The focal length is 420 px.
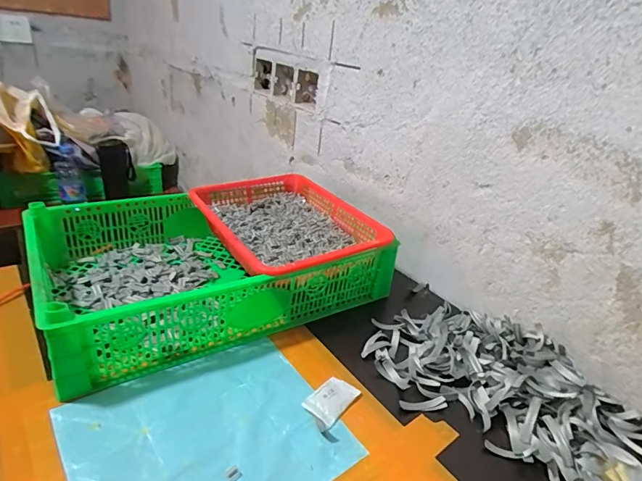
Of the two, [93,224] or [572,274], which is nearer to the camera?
[572,274]

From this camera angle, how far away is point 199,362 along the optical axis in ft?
1.66

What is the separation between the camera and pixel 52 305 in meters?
0.40

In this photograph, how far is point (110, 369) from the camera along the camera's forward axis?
18.03 inches

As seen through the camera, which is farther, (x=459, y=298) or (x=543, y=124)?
(x=459, y=298)

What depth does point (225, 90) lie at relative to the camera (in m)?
1.16

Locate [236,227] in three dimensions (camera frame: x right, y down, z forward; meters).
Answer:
(-0.142, -0.022, 0.708)

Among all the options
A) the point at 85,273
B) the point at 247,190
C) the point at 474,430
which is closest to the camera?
the point at 474,430

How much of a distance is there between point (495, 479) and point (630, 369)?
231 millimetres

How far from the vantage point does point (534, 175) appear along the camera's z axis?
21.68 inches

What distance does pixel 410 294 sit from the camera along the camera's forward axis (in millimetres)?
714

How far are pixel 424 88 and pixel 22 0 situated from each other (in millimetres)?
1521

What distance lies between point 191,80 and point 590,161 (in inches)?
44.73

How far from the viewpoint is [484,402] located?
1.604 ft

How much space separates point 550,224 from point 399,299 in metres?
0.26

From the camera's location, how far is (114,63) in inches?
62.42

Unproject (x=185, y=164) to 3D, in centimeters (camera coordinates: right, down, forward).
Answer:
(-46.8, -26.4, 144.6)

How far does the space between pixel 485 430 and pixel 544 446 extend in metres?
0.06

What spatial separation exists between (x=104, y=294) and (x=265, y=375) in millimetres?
247

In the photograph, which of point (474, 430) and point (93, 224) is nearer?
point (474, 430)

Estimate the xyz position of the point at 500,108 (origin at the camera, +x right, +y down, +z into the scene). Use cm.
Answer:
(24.4, -18.0, 56.9)

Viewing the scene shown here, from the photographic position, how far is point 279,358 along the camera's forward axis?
525mm

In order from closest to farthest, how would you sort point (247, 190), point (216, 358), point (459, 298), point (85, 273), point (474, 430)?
point (474, 430) < point (216, 358) < point (85, 273) < point (459, 298) < point (247, 190)
